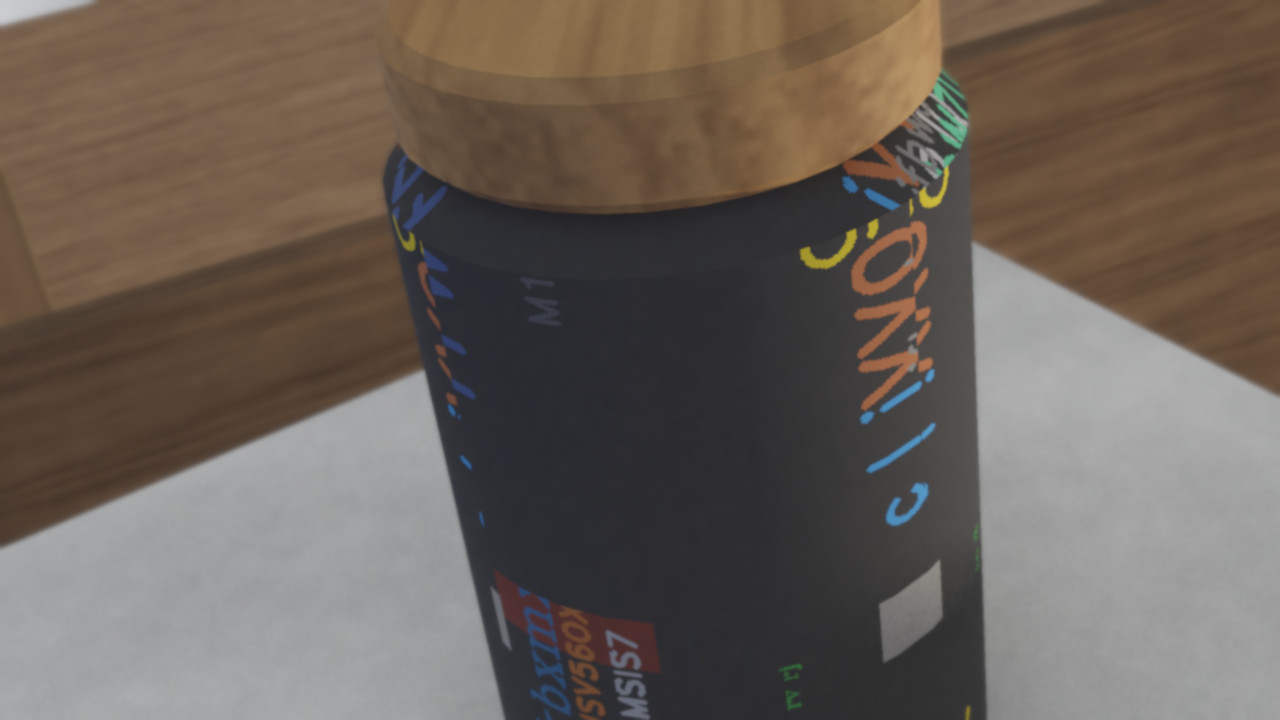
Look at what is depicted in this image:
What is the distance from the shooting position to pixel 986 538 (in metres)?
0.287

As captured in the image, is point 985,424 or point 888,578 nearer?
point 888,578

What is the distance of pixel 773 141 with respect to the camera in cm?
17.3

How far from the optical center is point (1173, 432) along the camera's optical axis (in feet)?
1.001

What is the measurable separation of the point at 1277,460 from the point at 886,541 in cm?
12.3

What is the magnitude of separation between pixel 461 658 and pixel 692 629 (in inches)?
3.44

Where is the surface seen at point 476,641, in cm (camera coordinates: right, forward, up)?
(-2.6, 28.2, -4.5)

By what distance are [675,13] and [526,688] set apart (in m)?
0.089

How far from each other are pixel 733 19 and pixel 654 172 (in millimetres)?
19

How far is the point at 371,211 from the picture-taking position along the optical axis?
3299 millimetres

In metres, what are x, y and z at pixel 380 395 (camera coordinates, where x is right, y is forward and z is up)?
(-0.052, 0.349, -0.007)

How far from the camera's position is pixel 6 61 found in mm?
4269

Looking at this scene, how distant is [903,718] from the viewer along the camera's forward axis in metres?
0.216

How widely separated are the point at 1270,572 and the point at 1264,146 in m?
0.714

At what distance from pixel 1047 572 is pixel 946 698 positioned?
6.2cm

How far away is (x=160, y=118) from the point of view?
382.9 cm

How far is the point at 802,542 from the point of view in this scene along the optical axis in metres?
0.195

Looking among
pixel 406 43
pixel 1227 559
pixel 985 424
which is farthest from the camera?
pixel 985 424

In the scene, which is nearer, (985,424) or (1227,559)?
(1227,559)

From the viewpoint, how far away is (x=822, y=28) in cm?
17.3

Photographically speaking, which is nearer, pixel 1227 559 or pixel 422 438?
pixel 1227 559

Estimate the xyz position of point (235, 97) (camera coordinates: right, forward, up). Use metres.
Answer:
(-0.897, 3.876, 0.582)

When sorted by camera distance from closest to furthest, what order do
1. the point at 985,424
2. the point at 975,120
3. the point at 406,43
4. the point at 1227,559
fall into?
the point at 406,43 → the point at 1227,559 → the point at 985,424 → the point at 975,120
